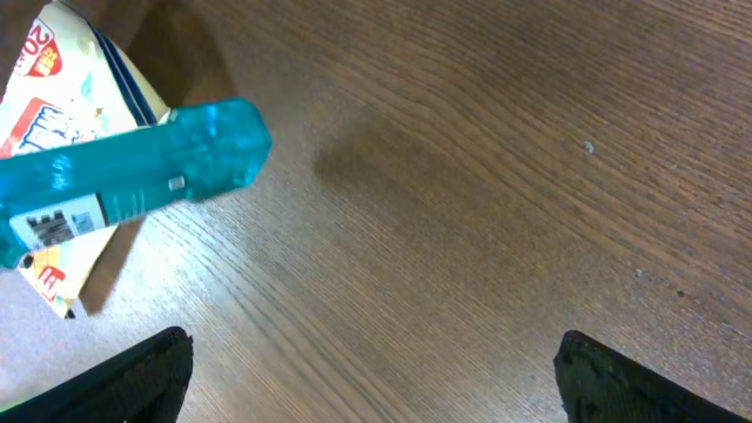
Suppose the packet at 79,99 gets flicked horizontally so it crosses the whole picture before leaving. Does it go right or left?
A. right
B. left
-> A
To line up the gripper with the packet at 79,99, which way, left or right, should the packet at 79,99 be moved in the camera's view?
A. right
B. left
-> A
